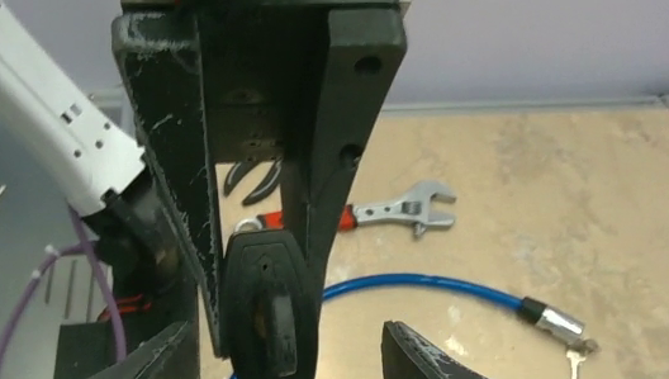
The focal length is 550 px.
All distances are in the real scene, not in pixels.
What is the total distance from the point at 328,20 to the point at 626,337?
54.8 cm

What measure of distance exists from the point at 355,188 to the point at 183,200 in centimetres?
49.2

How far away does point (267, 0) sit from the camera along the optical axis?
144mm

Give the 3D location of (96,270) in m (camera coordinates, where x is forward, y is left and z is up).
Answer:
(0.513, 0.230, -0.078)

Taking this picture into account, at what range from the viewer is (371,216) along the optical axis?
0.618 m

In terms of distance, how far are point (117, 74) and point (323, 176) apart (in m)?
0.608

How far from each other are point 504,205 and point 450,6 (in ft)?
0.845

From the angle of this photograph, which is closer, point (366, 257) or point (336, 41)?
point (336, 41)

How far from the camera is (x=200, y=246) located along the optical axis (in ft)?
0.576

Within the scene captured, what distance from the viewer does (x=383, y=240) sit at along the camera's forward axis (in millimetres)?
611

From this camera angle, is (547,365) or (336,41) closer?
(336,41)

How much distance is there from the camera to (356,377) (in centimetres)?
50.4

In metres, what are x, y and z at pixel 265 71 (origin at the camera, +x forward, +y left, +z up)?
(0.161, 0.020, 0.034)

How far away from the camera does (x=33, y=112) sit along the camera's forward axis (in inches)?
15.27

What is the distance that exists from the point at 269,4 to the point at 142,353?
0.299 ft

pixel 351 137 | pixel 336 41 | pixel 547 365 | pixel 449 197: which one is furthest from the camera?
pixel 449 197

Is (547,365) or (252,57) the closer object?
(252,57)

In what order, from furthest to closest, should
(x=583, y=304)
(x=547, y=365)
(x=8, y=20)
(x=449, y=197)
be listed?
(x=449, y=197)
(x=583, y=304)
(x=547, y=365)
(x=8, y=20)

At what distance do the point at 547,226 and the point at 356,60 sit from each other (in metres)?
0.560

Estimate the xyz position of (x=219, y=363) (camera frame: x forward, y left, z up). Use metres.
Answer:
(0.497, 0.107, -0.162)

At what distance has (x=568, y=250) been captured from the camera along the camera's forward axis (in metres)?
0.630

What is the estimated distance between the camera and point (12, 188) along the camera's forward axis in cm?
59.0

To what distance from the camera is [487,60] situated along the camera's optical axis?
788 mm
